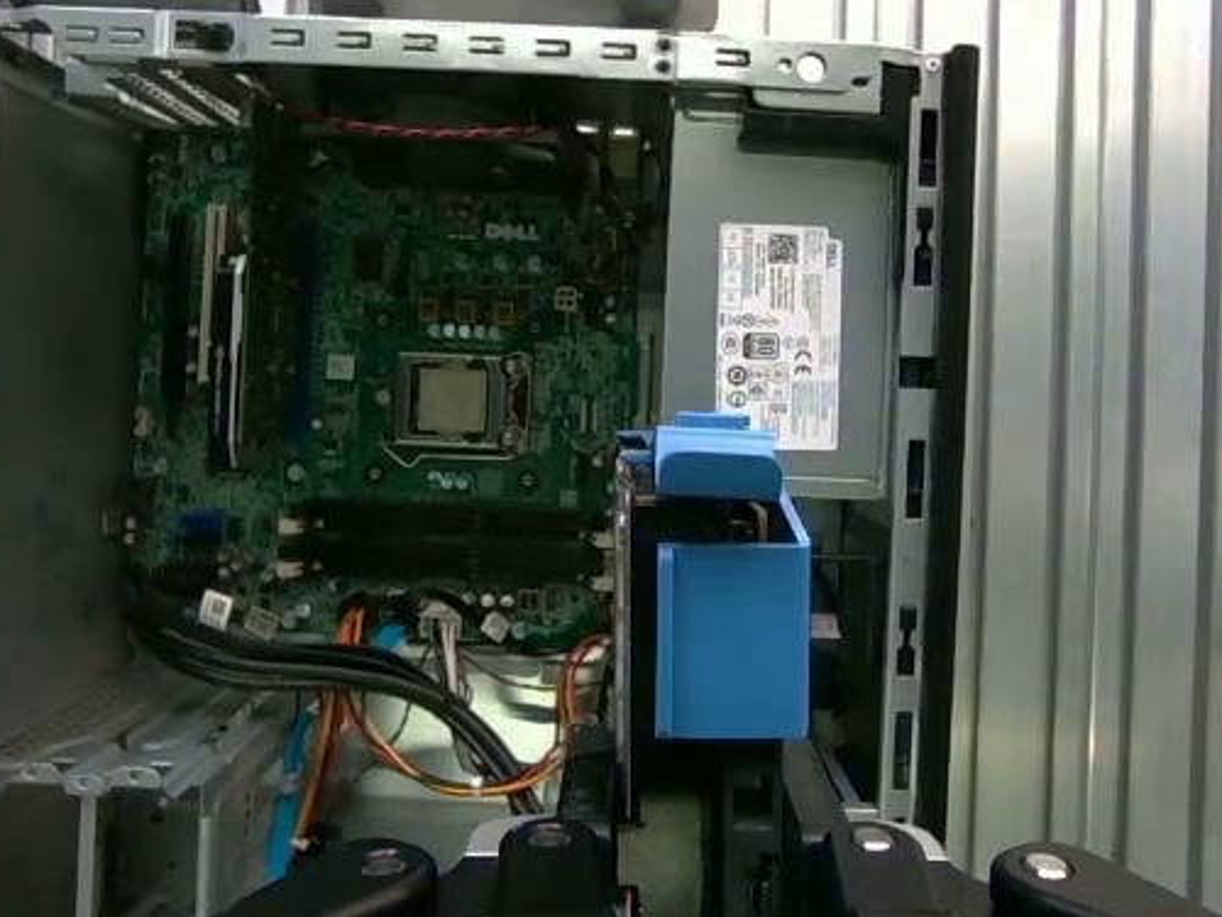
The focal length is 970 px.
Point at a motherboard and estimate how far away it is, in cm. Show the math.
Location: (387, 377)
Edges: (138, 376), (638, 403)
Apparent size = sqrt((638 - 138)^2 + (403 - 376)^2) = 501 px
Actual size: about 24.5 cm
Distance from the camera = focal length * actual size / apparent size = 970 * 24.5 / 501 = 47.4 cm
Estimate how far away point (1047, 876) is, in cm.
10.2
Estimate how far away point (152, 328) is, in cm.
47.2
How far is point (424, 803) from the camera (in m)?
0.486
